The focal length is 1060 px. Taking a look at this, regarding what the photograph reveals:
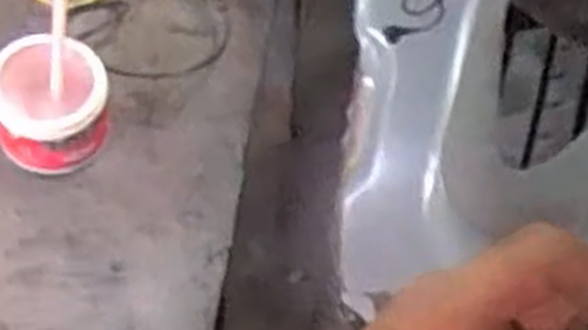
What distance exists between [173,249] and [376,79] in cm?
27.6

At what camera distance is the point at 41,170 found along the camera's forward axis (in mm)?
940

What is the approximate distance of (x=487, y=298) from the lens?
1.047ft

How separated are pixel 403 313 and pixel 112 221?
64.3 centimetres

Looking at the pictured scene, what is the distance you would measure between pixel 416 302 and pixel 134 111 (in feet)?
2.264

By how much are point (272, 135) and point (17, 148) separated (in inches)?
37.17

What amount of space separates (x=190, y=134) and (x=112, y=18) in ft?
0.499

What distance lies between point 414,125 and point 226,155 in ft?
0.826

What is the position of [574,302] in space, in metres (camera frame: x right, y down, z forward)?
(0.083, 0.041, 0.324)

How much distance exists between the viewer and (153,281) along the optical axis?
92.8 cm

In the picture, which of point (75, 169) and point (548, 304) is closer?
point (548, 304)

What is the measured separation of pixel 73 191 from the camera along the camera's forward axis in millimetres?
949

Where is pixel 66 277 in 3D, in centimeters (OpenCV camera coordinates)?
(-19.6, 9.7, 90.6)

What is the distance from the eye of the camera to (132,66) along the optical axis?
100.9cm

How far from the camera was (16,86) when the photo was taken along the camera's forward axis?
1.033 m

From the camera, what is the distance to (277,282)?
5.222 feet

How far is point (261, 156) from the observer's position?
1710mm

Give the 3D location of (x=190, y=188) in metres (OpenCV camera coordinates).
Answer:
(-0.093, 0.021, 0.949)

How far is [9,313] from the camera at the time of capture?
870mm
